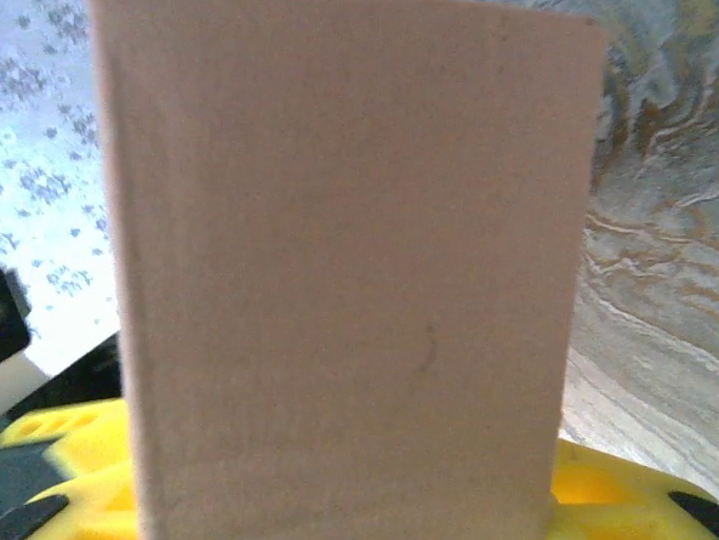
**How far off is the surface at column 648, row 418 from the surface at column 688, row 294 in centimetres? Format: JSON**
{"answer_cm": 2.8}

**Camera distance of the surface at column 709, row 509 in centimetres? Format: JSON**
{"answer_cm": 5.9}

**Work out how much farther the surface at column 581, row 282 lies from the camera than the surface at column 301, row 244 does. Give it in centimetres. Format: JSON**
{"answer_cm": 5.3}

**How far from the camera would you say the surface at column 679, row 148 is in centimetres? Format: JSON**
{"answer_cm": 7.8}

**The surface at column 227, row 195 is how far from the camera in centimetres? Format: JSON**
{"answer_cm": 4.7}

